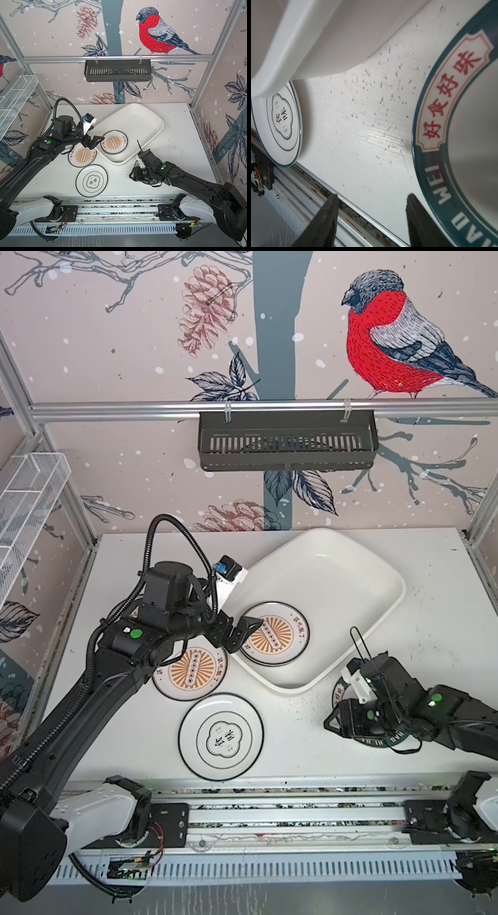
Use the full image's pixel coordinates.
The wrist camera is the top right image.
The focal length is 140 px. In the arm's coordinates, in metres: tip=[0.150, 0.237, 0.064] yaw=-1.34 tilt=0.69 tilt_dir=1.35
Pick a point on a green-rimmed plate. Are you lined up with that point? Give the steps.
Green-rimmed plate: pixel (496, 139)
Spot straight below the gripper: (400, 169)
Offset right in the picture ≈ 0.065 m
Offset up in the picture ≈ 0.040 m
Picture right, in the arm's axes = (cos(yaw), sin(yaw)) = (cos(-1.34), sin(-1.34)) = (0.229, -0.973)
Picture up, in the arm's axes = (-sin(yaw), cos(yaw)) = (0.973, 0.229)
Move = offset right * picture right + offset up * picture up = 0.065 * (0.229, -0.973) + 0.040 * (0.973, 0.229) = (0.054, -0.054) m
New position = tip + move = (0.150, 0.237) + (0.054, -0.054) = (0.204, 0.183) m
Length of the move = sqrt(0.054^2 + (-0.054)^2) = 0.076 m
Lined up (within 0.02 m)? 0.076 >= 0.02, so no
